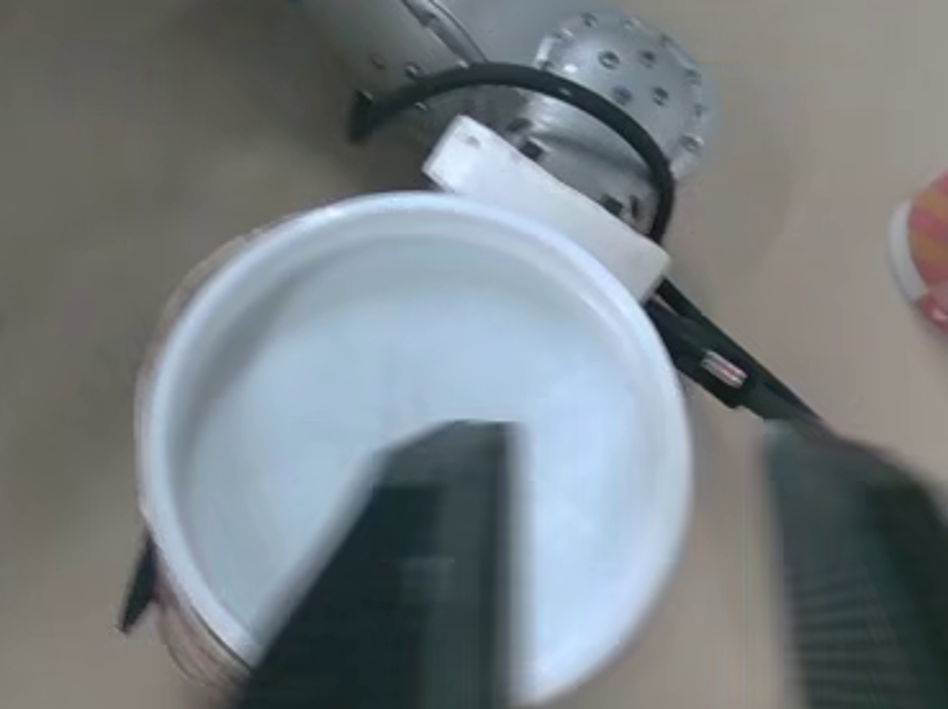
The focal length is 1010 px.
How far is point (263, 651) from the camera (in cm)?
7.1
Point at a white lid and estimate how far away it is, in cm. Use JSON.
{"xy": [373, 319], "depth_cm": 13.8}
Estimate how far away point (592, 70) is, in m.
0.260
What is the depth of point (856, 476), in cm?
8.0
